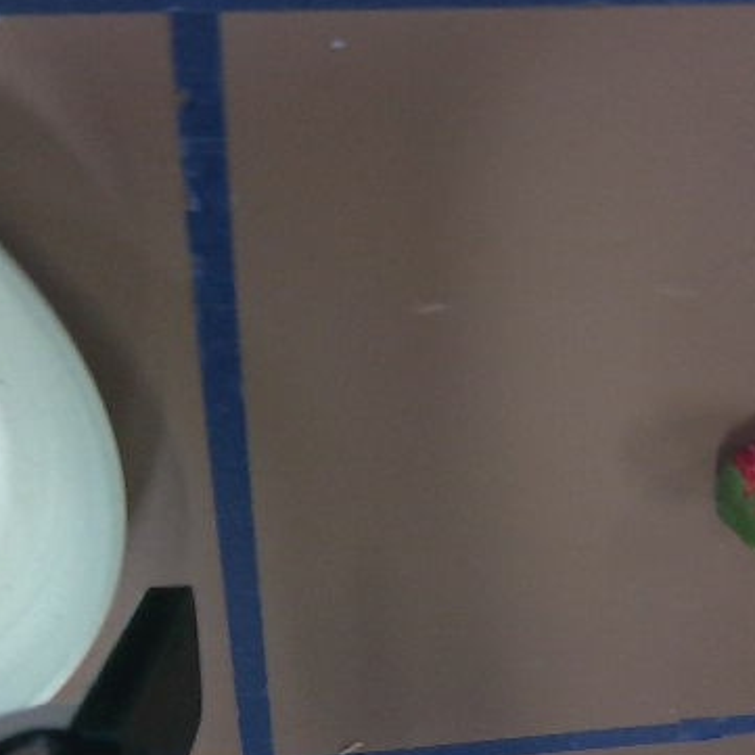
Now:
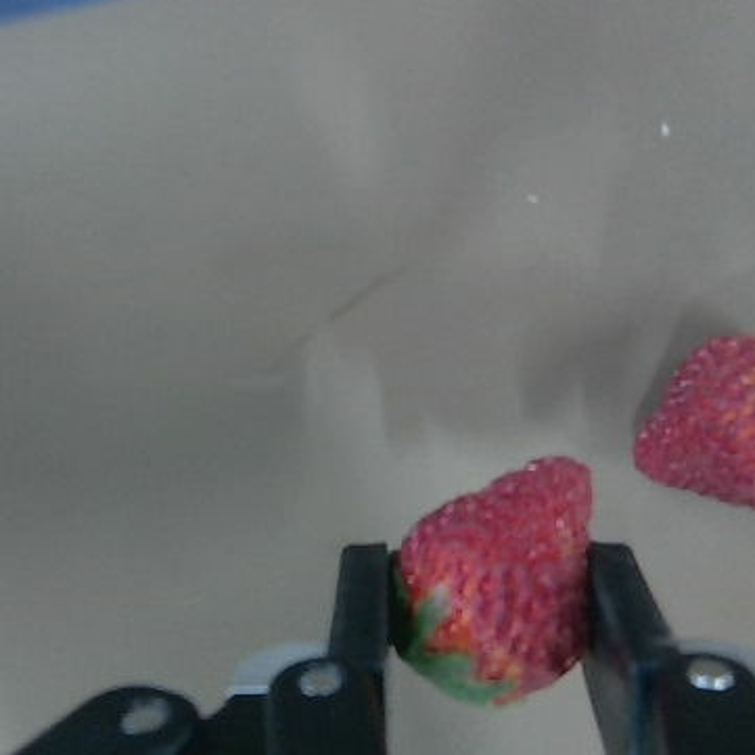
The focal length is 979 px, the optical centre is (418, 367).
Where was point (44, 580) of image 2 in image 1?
[475, 405]
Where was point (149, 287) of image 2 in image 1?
[643, 207]
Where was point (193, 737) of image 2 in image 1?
on the gripper
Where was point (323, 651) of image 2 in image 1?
on the gripper
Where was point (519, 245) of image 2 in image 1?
out of view
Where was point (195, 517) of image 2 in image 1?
[597, 380]
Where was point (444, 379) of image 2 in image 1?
out of view
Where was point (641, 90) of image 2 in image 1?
out of view
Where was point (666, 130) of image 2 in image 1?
out of view
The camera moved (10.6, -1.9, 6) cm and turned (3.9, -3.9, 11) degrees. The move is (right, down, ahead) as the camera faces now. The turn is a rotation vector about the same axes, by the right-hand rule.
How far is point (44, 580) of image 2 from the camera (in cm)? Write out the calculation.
In image 1: (475, 405)
Lens distortion: small
Without the rotation = (475, 405) rotated by (-3.9, 3.9, -11) degrees = (555, 454)
Disparity in x = 555 - 44 = 511 px
Pixels from centre = 555 - 418 = 137 px
Depth = (focal length × move right - pixels from centre × move ahead) / disparity = (979 × 10.6 - 137 × 6) / 511 = (10377.4 - 822) / 511 = 9555.4 / 511 = 18.7 cm
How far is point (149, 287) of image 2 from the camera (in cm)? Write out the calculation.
In image 1: (643, 207)
Lens distortion: small
Without the rotation = (643, 207) rotated by (-3.9, 3.9, -11) degrees = (682, 226)
Disparity in x = 682 - 149 = 533 px
Pixels from centre = 682 - 418 = 264 px
Depth = (focal length × move right - pixels from centre × move ahead) / disparity = (979 × 10.6 - 264 × 6) / 533 = (10377.4 - 1584) / 533 = 8793.4 / 533 = 16.5 cm
